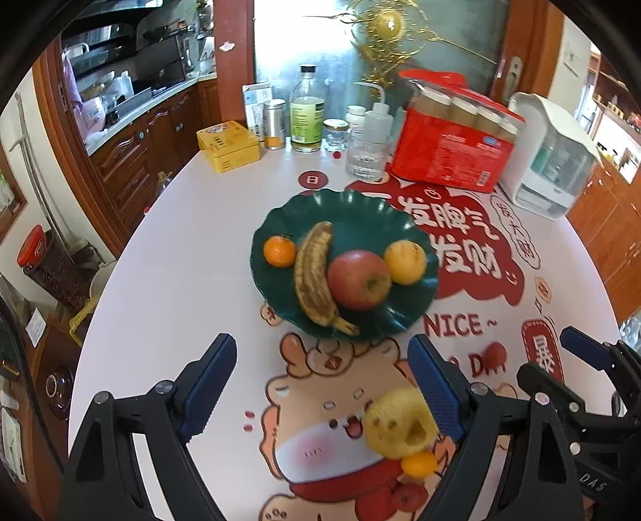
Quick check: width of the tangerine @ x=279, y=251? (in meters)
approximately 0.039 meters

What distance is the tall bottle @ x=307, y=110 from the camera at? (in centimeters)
approximately 41.8 centimeters

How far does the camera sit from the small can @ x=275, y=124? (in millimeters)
approximately 460 millimeters

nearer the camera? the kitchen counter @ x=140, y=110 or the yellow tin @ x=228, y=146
the yellow tin

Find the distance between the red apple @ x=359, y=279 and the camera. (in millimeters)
approximately 239 millimeters

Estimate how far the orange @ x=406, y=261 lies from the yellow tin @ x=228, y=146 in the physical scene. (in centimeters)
approximately 39.7 centimeters

